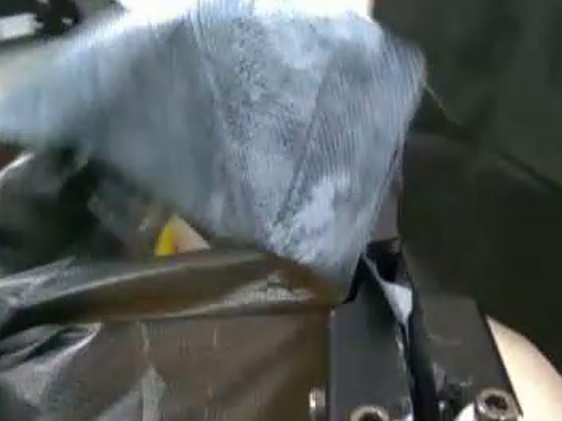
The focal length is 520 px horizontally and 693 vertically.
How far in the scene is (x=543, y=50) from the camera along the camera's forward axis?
1.052 ft

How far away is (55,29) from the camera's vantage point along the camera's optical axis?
1.174 meters

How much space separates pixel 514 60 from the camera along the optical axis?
1.101ft

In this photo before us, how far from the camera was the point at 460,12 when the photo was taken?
0.348m

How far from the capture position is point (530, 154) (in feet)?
1.147

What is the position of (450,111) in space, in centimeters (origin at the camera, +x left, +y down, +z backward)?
(-12.5, -5.5, -37.9)

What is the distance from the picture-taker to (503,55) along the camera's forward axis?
339 millimetres

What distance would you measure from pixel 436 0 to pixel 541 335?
213 millimetres

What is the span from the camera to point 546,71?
0.324 meters

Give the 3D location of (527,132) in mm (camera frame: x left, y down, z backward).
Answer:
(-169, -41, -346)

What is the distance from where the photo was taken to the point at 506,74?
34.3 centimetres

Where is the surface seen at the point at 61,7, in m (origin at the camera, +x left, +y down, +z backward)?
(0.454, -0.314, -1.170)

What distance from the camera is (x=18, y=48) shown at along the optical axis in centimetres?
113.9
